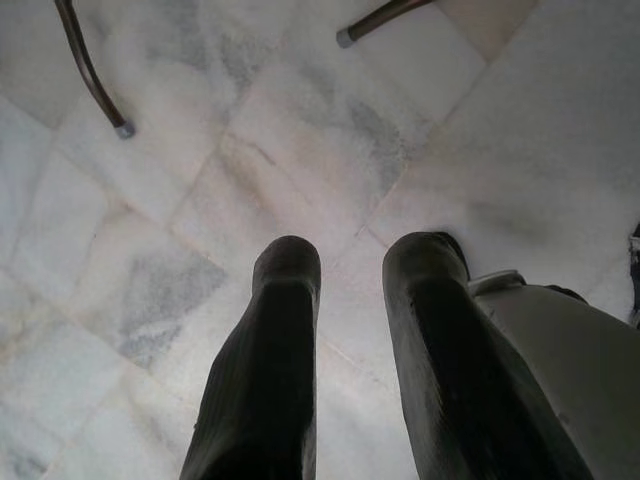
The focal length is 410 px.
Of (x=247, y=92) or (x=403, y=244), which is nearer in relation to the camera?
(x=403, y=244)

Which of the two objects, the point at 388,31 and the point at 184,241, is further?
the point at 184,241

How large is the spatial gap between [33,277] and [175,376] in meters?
0.317

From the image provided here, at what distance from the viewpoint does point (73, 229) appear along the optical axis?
70.9 cm

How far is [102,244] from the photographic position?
701 millimetres

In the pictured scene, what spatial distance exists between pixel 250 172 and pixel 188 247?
162 mm

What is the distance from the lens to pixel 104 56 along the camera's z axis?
0.669m

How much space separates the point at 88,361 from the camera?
2.398ft

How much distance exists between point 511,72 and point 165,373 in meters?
0.718

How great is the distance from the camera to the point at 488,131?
1.888 feet

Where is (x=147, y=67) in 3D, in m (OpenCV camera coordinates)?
(-0.283, -0.273, 0.657)

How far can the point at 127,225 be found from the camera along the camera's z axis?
688mm

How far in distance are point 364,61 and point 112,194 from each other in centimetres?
46.2

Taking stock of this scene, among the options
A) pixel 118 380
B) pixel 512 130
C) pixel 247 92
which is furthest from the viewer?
pixel 118 380

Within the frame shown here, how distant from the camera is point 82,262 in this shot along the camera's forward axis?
0.712m

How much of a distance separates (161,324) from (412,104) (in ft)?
1.763

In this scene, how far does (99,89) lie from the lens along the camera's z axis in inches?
23.78

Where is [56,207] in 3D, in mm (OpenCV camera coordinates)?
(-465, -53, 711)

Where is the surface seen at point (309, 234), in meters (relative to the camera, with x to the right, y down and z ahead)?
(-0.022, -0.005, 0.633)

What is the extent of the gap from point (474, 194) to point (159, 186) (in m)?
0.491

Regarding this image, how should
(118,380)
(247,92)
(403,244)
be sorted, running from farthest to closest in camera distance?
(118,380)
(247,92)
(403,244)

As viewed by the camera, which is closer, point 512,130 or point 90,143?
point 512,130

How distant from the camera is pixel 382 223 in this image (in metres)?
0.612
